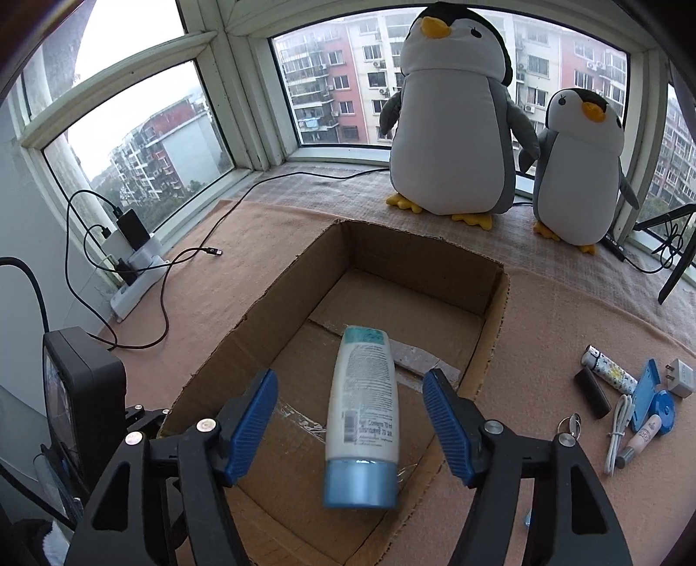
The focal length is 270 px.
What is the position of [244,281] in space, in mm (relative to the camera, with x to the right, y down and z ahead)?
(-131, -26, 319)

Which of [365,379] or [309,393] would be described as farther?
[309,393]

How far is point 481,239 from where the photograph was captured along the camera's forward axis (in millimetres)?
301

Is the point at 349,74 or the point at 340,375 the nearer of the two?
the point at 340,375

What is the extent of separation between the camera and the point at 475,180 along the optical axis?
0.276 meters

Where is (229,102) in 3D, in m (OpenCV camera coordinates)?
(-0.253, -0.423, 0.411)

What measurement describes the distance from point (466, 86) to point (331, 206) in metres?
0.265

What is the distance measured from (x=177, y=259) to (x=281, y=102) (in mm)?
390

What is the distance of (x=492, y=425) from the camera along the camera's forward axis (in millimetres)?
71

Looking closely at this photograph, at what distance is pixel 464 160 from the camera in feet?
0.866

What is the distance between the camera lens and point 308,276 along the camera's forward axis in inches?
9.61

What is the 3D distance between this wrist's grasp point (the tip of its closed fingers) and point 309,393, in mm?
100

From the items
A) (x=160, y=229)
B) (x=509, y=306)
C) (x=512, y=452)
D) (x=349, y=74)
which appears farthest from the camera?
(x=160, y=229)

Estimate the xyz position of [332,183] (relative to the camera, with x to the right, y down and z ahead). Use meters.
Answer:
(-0.029, -0.213, 0.447)

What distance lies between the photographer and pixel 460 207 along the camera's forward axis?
311mm

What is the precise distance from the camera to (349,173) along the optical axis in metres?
0.459

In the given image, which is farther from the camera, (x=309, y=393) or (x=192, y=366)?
(x=192, y=366)

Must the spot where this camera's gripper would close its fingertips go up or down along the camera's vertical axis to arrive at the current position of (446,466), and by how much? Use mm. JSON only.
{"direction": "down", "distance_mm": 84}

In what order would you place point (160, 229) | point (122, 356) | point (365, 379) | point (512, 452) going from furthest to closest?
point (160, 229)
point (122, 356)
point (365, 379)
point (512, 452)

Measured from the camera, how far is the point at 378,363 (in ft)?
0.623

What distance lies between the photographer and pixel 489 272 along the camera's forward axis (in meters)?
0.197

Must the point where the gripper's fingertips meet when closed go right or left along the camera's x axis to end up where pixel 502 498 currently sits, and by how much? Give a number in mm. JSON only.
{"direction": "right", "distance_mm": 36}

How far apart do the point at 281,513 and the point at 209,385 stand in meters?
0.116

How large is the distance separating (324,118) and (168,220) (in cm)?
38.8

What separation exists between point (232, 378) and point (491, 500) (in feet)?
0.680

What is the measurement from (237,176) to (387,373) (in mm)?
551

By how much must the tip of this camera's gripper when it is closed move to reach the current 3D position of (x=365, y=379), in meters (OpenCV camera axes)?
(0.010, 0.016, 0.049)
